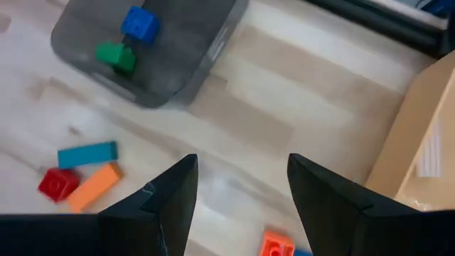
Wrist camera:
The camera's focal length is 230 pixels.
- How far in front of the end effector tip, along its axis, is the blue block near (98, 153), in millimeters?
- around 157 millimeters
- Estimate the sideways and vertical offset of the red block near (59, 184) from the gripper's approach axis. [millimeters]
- left by 214 millimeters, then down by 107 millimeters
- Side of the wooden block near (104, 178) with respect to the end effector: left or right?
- left
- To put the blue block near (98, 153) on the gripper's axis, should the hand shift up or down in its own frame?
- down
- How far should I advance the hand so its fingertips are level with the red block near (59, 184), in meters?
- around 0.139 meters
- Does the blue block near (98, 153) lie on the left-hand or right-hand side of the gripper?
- left
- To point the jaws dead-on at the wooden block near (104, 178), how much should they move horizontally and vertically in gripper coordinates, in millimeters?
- left by 159 millimeters, then down by 100 millimeters
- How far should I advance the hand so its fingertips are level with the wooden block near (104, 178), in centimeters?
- around 14.3 centimeters
